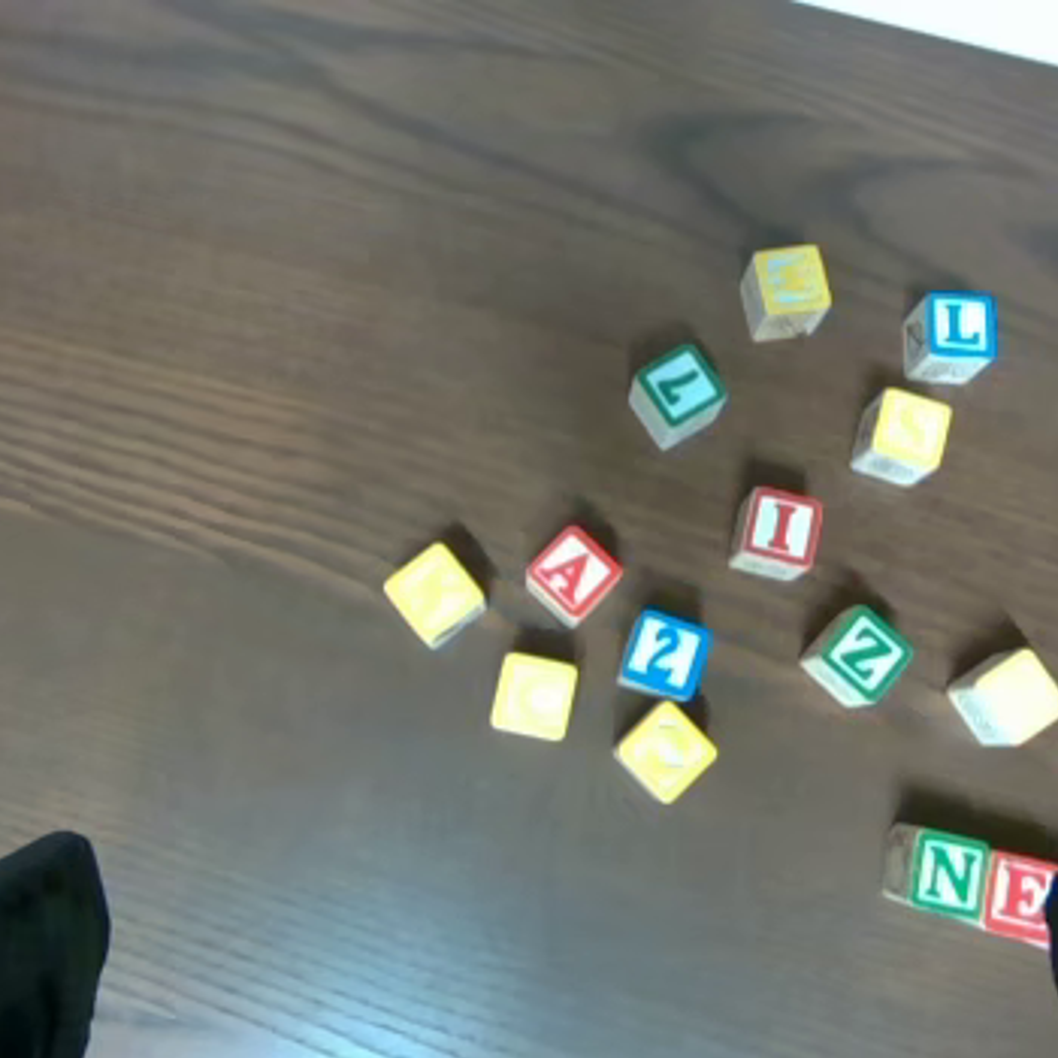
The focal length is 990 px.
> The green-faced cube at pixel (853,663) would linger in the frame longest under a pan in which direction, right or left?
right
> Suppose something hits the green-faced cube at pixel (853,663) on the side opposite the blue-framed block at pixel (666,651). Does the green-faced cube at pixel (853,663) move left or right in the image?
left
